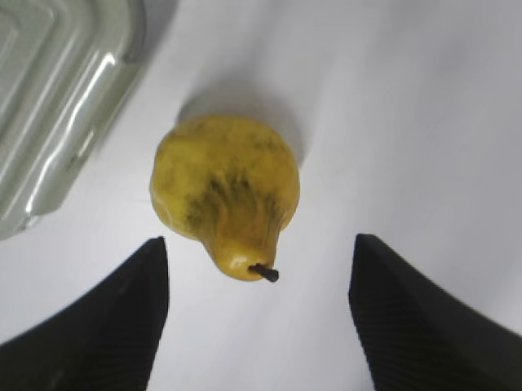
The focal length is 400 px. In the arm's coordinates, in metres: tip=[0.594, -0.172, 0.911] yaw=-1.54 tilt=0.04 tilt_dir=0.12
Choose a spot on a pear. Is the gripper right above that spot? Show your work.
Pear: at (223, 191)
Going straight down, the gripper lands at: (256, 189)
Gap right in the picture ≈ -0.015 m
Gap up in the picture ≈ -0.001 m
Picture right, in the arm's axes = (cos(yaw), sin(yaw)) = (cos(-1.54), sin(-1.54)) = (0.031, -1.000)
Picture up, in the arm's axes = (-sin(yaw), cos(yaw)) = (1.000, 0.031)
Move = gap right · picture right + gap up · picture up = -0.015 · (0.031, -1.000) + (-0.001) · (1.000, 0.031) = (-0.001, 0.015) m
Target = tip + move = (0.594, -0.172) + (-0.001, 0.015) = (0.593, -0.157) m
Distance to move = √((-0.001)² + 0.015²) = 0.015 m
Lined up (within 0.02 m)? 0.015 < 0.02, so yes
